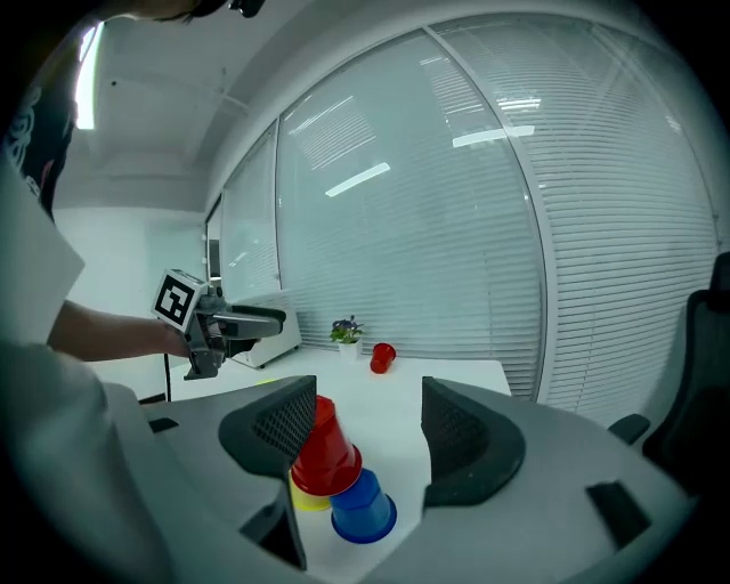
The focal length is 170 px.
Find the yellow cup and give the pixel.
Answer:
(309, 502)

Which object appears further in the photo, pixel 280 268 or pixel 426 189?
pixel 280 268

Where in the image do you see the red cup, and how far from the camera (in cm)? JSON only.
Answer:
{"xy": [324, 451], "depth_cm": 11.9}

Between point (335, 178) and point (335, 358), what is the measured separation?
2.400 feet

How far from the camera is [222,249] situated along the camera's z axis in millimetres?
1383

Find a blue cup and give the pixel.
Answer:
(363, 507)

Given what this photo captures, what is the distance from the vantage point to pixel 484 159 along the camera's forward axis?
1.236ft

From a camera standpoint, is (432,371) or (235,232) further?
(235,232)

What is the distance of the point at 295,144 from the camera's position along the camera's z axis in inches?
30.09

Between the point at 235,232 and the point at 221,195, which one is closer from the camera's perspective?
the point at 235,232

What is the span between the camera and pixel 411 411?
29.8 centimetres

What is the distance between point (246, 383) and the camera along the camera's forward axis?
1.467 feet

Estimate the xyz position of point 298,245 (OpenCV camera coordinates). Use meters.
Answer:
(-0.331, -0.229, 0.791)

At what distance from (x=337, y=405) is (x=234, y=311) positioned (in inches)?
11.35

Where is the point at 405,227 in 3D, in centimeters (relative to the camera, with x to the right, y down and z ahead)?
(12.8, -21.3, 53.5)

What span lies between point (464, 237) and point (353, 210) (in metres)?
0.413

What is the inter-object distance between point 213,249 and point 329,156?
2467mm

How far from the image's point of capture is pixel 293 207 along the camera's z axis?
2.598ft

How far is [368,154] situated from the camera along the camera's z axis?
0.564 m

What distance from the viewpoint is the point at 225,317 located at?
195 millimetres
